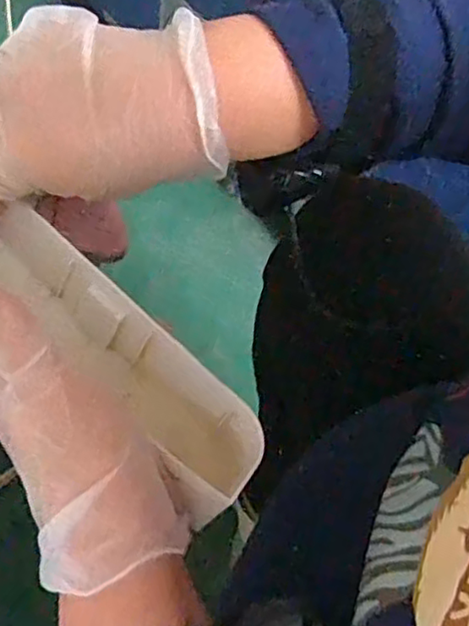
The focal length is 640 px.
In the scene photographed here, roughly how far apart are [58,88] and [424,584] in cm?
23.0

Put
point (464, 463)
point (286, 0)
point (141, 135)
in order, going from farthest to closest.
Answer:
point (286, 0) > point (141, 135) > point (464, 463)

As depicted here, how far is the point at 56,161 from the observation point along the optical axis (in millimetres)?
268

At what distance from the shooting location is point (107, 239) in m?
0.412

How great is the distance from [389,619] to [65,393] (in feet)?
0.463

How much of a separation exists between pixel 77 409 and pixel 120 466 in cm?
2.9

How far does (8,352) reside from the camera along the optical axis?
0.270m

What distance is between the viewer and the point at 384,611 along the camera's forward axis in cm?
23.9

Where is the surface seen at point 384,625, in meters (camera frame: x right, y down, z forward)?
(0.049, 0.102, 0.233)

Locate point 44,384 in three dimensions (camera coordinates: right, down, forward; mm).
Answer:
(-78, 29, 265)

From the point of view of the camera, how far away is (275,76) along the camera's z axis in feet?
0.887

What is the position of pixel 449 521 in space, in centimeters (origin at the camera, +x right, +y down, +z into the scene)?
(7.1, 6.9, 23.4)

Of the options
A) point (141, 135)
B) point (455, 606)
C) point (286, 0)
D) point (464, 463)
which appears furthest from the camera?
point (286, 0)

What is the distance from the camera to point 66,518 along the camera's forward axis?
258 millimetres

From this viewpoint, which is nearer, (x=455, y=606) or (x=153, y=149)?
(x=455, y=606)

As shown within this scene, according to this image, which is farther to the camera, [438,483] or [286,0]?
[286,0]

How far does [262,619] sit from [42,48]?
24.6 cm

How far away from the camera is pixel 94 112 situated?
265mm

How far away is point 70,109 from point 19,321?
0.094 meters

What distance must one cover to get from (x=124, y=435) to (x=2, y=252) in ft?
0.470

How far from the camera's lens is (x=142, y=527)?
0.258 m

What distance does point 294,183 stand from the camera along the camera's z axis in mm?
346
